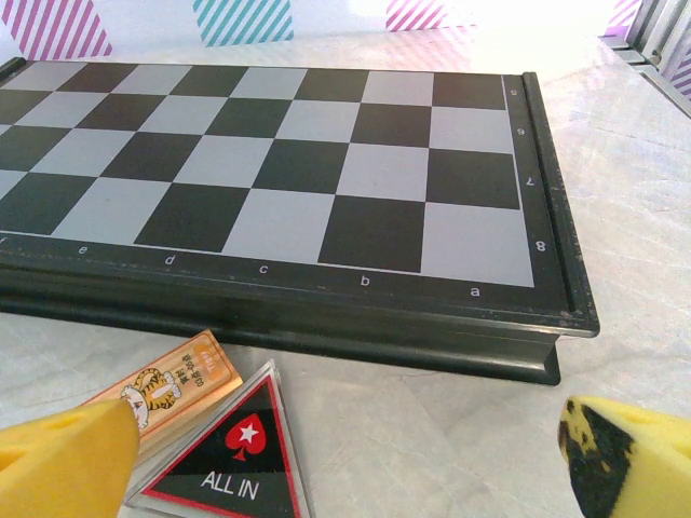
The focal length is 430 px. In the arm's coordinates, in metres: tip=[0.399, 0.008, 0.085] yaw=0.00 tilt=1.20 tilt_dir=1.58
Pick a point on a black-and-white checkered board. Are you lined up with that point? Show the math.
Black-and-white checkered board: pixel (292, 163)
Where the gripper would land if it went straight down: (354, 503)
Offset right in the image ≈ -0.027 m
Offset up in the image ≈ 0.137 m
Image right, in the arm's axes = (cos(yaw), sin(yaw)) = (cos(0.00), sin(0.00)) = (1.000, 0.000)
Image up, in the arm's axes = (-sin(yaw), cos(yaw)) = (0.000, 1.000)
Move = offset right · image right + offset up · image up = -0.027 · (1.000, 0.000) + 0.137 · (0.000, 1.000) = (-0.027, 0.137) m
Target = tip + move = (0.399, 0.008) + (-0.027, 0.137) = (0.372, 0.145) m
Length of the move = √((-0.027)² + 0.137²) = 0.140 m
Lined up (within 0.02 m)? 0.140 ≥ 0.02, so no
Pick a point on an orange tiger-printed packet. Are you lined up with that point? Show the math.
Orange tiger-printed packet: pixel (179, 378)
Where the gripper would land if it went straight down: (354, 503)
Offset right in the image ≈ -0.067 m
Offset up in the image ≈ 0.041 m
Image right, in the arm's axes = (cos(yaw), sin(yaw)) = (cos(0.00), sin(0.00)) = (1.000, 0.000)
Image up, in the arm's axes = (-sin(yaw), cos(yaw)) = (0.000, 1.000)
Move = offset right · image right + offset up · image up = -0.067 · (1.000, 0.000) + 0.041 · (0.000, 1.000) = (-0.067, 0.041) m
Target = tip + move = (0.399, 0.008) + (-0.067, 0.041) = (0.332, 0.049) m
Length of the move = √((-0.067)² + 0.041²) = 0.079 m
Lined up (within 0.02 m)? 0.079 ≥ 0.02, so no
